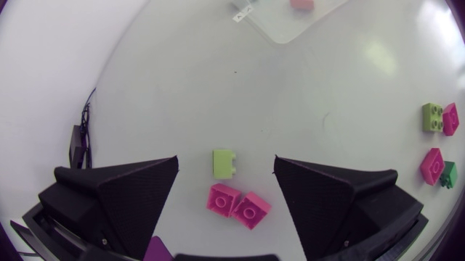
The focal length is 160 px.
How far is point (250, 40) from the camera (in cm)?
20.2
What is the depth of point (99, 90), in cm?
45.5
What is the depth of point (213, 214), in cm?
19.6
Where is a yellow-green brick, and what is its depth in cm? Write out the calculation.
Position in the image: (224, 163)
Endpoints: (224, 149), (224, 179)
Size in the image = 179 - 149 = 30 px
True size: about 3.1 cm
Depth = focal length * true size / size in the image = 160 * 3.1 / 30 = 16.5 cm
